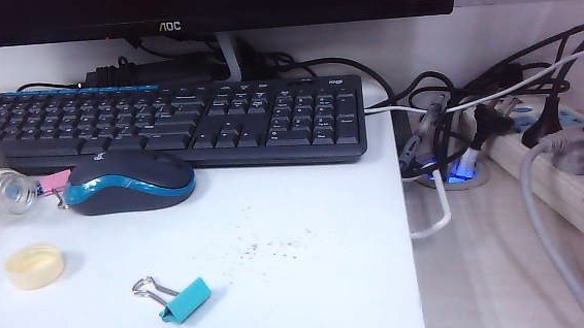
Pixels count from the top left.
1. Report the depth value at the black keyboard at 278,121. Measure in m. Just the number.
0.410
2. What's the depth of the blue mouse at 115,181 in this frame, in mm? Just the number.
336
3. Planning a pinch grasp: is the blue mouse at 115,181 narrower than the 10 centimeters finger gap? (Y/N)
Y
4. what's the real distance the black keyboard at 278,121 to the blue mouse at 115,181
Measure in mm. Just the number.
151
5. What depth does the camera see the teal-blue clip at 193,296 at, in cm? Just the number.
25.0
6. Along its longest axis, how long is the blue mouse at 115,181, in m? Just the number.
0.092
